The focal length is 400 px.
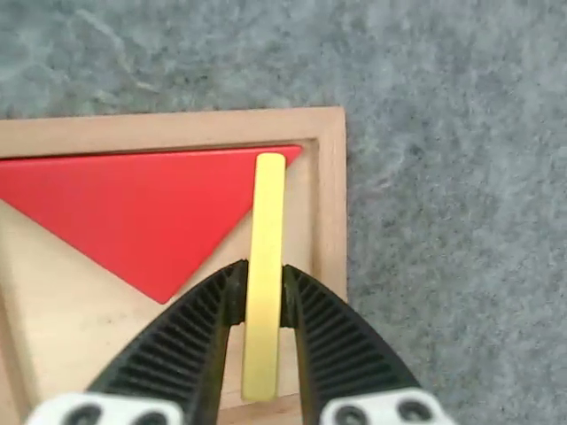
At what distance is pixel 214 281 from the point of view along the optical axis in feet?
0.368

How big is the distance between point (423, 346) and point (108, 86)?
0.160m

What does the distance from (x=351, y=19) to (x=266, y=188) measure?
0.208 ft

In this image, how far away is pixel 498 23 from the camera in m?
0.148

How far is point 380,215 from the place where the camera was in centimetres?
15.4

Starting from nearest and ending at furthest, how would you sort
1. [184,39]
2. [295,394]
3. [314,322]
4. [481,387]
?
1. [314,322]
2. [184,39]
3. [295,394]
4. [481,387]

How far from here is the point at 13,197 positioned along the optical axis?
0.364 feet

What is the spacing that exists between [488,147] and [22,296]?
0.570 ft

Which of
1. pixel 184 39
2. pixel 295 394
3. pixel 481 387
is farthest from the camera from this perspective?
pixel 481 387

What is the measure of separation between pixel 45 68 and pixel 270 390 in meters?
0.109

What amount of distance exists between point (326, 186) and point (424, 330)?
0.277 feet

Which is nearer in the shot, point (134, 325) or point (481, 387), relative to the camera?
point (134, 325)

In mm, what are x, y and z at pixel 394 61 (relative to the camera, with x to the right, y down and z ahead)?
(40, -51, 141)

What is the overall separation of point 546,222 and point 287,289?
12.9 centimetres

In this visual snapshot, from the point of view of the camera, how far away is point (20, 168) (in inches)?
4.34

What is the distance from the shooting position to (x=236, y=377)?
0.505 ft

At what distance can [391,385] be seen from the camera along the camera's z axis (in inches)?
3.23

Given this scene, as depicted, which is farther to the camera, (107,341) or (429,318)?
(429,318)

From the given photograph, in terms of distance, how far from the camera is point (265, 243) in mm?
116

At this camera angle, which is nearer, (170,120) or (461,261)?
(170,120)

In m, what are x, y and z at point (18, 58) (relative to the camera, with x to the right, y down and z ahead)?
(-0.073, -0.042, 0.113)

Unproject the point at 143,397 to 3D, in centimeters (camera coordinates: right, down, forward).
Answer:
(-2.5, 3.6, 7.6)

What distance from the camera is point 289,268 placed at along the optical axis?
4.81 inches
